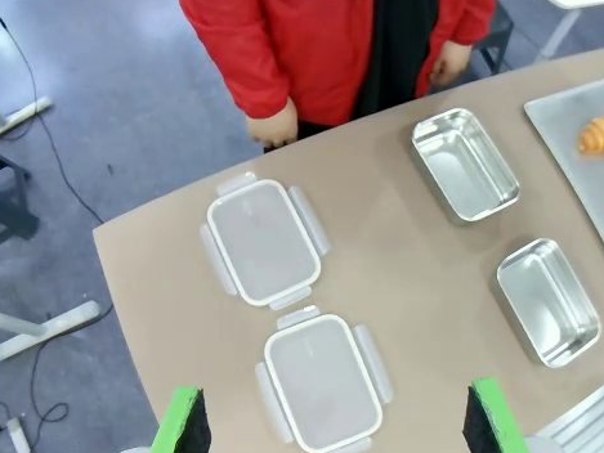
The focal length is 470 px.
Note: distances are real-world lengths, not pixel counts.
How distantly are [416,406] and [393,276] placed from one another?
0.659 ft

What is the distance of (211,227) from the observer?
722mm

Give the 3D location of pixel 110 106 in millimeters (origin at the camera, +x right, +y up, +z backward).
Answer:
(-824, 524, -1852)

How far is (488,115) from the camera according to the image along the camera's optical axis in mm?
806

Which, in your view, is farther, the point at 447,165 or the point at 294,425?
the point at 447,165

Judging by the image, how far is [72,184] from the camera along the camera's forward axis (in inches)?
68.52

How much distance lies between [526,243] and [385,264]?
0.25 meters

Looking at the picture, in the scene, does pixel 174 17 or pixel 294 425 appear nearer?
pixel 294 425

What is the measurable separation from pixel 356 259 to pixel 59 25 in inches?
85.42

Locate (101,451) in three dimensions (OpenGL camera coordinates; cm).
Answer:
(-73.9, -78.5, -143.6)

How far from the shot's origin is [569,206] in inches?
29.36

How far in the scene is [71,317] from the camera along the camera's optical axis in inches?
60.32

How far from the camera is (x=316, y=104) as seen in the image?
797mm

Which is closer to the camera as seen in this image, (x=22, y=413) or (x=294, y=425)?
(x=294, y=425)

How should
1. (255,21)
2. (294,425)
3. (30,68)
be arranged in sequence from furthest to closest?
(30,68) → (294,425) → (255,21)

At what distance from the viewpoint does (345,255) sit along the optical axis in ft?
2.34

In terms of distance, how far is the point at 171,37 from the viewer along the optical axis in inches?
77.59

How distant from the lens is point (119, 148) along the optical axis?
178.4 cm

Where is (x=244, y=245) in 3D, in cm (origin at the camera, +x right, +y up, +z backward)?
(-8.9, -2.8, -71.5)

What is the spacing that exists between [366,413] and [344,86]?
52.0 centimetres

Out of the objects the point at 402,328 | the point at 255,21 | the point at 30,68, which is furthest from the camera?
the point at 30,68

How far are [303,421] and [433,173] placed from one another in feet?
1.39

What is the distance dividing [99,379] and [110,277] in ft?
3.40
